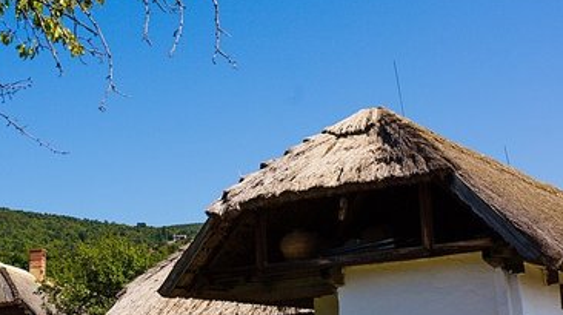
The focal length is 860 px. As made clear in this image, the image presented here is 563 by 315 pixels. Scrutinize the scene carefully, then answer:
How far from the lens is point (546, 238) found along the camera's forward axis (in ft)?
38.6

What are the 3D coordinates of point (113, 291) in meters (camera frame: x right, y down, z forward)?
(-5.31, 4.23, 26.72)

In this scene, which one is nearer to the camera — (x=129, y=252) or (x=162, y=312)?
(x=162, y=312)

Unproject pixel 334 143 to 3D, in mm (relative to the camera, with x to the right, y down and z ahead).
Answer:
(898, -234, 14759)

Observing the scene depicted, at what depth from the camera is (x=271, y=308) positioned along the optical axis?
2017 cm

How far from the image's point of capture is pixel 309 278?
15214 millimetres

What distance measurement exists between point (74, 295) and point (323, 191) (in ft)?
51.0

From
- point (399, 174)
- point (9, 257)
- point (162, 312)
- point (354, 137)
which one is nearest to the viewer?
point (399, 174)

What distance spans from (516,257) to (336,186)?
269 centimetres

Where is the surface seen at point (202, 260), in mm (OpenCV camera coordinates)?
(-1396, 1819, 15048)

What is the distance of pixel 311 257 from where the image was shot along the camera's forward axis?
1450cm

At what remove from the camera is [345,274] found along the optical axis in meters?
13.9

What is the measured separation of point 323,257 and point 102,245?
15118 millimetres

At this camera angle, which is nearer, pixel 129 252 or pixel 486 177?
pixel 486 177

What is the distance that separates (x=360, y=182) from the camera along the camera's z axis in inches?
498

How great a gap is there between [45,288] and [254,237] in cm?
1367

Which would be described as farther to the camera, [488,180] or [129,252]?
[129,252]

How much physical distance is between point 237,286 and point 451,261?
4485 millimetres

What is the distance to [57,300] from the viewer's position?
87.6ft

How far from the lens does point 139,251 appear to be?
27.8 metres

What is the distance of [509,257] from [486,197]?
3.03ft

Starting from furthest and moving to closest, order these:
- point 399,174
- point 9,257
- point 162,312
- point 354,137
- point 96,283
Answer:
1. point 9,257
2. point 96,283
3. point 162,312
4. point 354,137
5. point 399,174

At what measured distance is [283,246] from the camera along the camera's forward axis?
48.3 feet
